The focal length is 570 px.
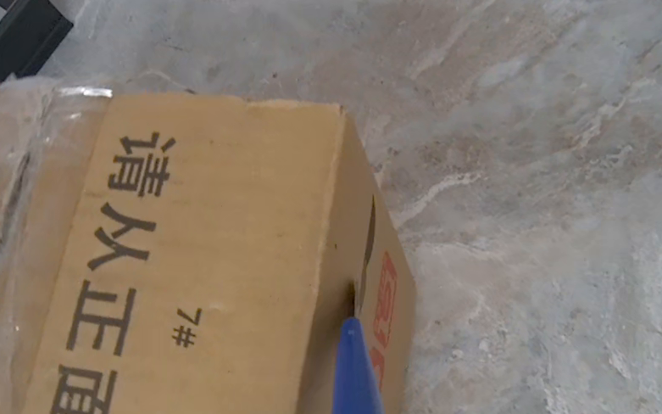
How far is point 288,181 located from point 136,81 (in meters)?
0.324

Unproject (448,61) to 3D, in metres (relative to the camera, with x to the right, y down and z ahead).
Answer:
(0.080, -0.088, 0.404)

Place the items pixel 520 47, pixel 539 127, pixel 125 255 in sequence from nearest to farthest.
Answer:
pixel 125 255 → pixel 539 127 → pixel 520 47

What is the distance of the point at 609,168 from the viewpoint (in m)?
0.349

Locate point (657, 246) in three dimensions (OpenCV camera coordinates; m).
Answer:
(0.189, 0.023, 0.324)

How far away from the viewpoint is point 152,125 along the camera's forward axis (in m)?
0.197

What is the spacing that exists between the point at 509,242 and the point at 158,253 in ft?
0.766

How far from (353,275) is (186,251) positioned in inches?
2.17

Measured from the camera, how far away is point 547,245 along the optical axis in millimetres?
339

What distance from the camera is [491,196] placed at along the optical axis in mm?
359

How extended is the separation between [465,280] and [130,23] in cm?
32.7

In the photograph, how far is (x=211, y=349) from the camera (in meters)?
0.162

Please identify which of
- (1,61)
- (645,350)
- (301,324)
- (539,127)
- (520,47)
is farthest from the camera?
(1,61)

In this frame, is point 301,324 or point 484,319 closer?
point 301,324

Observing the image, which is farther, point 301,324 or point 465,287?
point 465,287

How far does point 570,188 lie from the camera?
349 millimetres

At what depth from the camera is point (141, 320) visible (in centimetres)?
17.1

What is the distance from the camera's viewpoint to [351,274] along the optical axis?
7.48 inches

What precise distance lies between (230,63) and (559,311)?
285 mm

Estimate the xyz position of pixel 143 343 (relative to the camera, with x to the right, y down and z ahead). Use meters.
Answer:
(-0.055, 0.038, 0.167)

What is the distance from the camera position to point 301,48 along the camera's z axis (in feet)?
1.433

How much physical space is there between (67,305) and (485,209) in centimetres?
25.3

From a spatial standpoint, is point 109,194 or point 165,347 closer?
point 165,347
